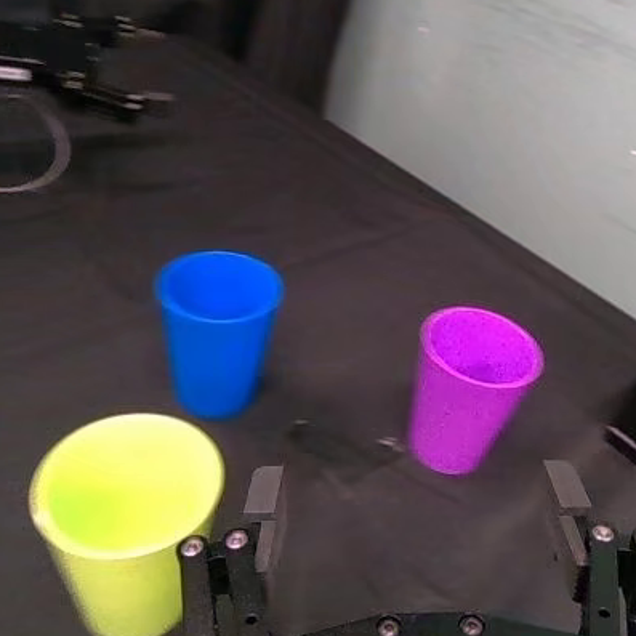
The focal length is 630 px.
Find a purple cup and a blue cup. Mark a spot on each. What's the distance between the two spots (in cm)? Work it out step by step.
Purple cup: at (471, 386), depth ≈ 31.4 cm
Blue cup: at (218, 330), depth ≈ 31.6 cm
Gap across the image ≈ 12.9 cm
Depth gap = 31.6 - 31.4 = 0.2 cm
Straight-line distance = √(gap across the image² + depth gap²) = √(12.9² + 0.2²) = 12.9 cm
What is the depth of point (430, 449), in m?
0.358
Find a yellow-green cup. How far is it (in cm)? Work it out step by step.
Position in the image: (128, 523)
Edge pixels: (83, 622), (150, 413)
Size in the image = √((150 - 83)² + (622 - 413)²) = 219 px
Real size ≈ 9.0 cm
Depth = focal length × real size / size in the image = 630 × 9.0 / 219 = 25.9 cm
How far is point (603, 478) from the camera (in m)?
0.385
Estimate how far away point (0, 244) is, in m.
0.463
